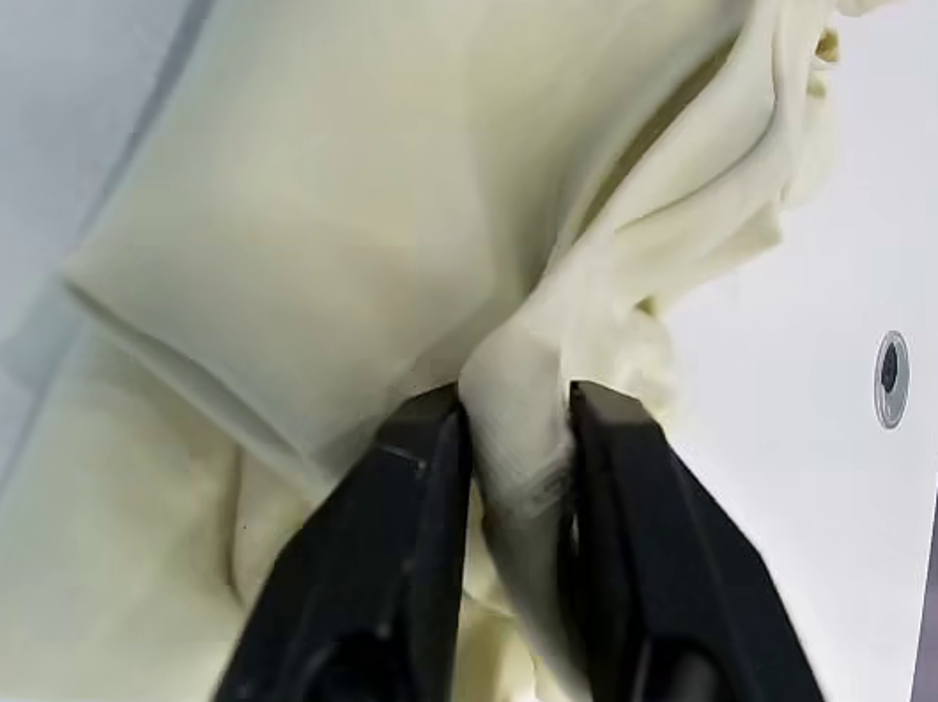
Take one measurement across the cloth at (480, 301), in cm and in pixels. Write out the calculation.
Physical span ≈ 12.6 cm
Endpoints: (144, 144), (670, 390)
Span in pixels = √((670 − 144)² + (390 − 144)²) = 581 px
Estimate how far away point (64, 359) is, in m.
0.082
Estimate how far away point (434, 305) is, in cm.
9.8
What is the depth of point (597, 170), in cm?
11.2
